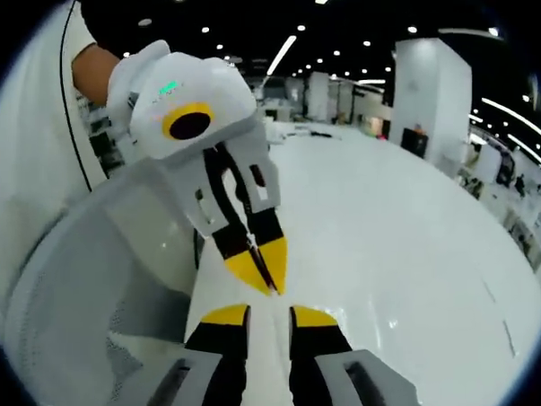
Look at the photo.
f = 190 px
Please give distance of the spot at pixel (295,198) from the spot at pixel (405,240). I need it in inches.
10 in
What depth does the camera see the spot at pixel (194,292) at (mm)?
216 mm
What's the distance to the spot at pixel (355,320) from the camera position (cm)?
19 cm
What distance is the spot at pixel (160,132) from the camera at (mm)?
82 mm
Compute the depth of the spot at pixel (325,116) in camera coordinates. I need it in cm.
462 cm
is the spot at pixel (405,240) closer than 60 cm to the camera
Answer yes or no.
yes
